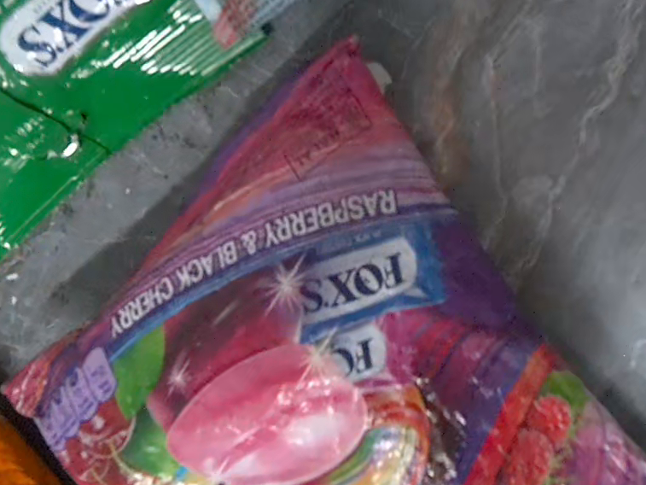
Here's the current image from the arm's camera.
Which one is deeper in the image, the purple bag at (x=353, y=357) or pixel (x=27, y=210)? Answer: My answer is pixel (x=27, y=210).
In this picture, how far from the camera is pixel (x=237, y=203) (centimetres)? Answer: 14.4 centimetres, roughly.
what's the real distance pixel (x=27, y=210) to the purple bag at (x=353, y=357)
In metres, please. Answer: 0.116 metres
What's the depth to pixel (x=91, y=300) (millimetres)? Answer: The camera is 198 millimetres from pixel (x=91, y=300).
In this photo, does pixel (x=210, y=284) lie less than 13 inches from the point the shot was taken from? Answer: yep
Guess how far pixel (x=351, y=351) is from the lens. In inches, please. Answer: Looks like 5.2 inches.
